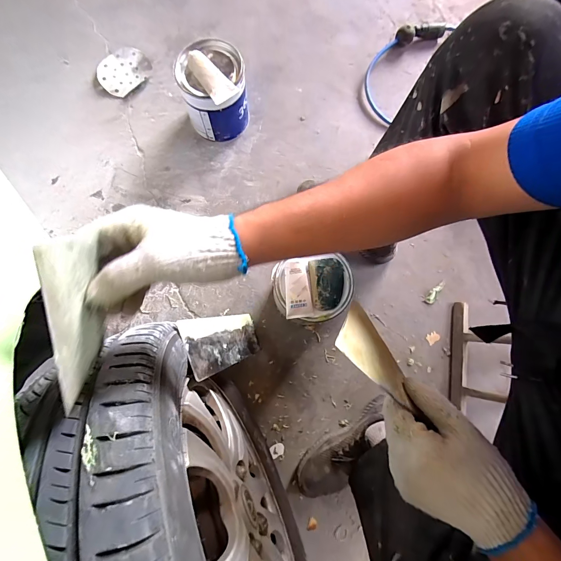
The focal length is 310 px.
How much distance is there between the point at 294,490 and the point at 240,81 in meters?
0.895

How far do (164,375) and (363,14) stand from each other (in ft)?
3.793

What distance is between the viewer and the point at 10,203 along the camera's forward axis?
0.502 m

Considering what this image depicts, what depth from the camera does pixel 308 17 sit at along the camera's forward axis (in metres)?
0.913

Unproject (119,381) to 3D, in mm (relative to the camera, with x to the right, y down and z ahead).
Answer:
(-142, 90, 273)

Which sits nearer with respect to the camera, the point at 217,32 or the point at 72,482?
the point at 72,482

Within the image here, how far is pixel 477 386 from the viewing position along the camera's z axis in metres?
0.755

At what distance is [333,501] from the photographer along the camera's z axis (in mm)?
663

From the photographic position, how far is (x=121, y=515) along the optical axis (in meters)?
0.199

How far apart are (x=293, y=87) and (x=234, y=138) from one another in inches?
8.55

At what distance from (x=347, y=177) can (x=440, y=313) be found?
0.587 meters

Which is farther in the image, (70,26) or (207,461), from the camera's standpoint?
(70,26)

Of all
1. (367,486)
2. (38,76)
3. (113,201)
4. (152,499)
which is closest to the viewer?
(152,499)

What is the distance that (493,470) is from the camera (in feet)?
0.809

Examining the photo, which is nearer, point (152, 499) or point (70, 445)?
point (152, 499)

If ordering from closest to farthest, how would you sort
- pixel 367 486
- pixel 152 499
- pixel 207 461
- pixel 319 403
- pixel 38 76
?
1. pixel 152 499
2. pixel 207 461
3. pixel 367 486
4. pixel 319 403
5. pixel 38 76

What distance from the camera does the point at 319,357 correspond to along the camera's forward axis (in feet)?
2.333

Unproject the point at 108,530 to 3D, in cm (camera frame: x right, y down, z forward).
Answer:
(-10.7, 15.6, 19.3)

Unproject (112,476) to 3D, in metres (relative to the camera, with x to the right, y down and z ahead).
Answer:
(-0.115, 0.134, 0.212)

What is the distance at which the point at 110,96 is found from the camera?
0.845 m

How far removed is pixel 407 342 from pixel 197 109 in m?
0.726

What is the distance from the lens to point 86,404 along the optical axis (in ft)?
0.846

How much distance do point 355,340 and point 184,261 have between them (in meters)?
0.162
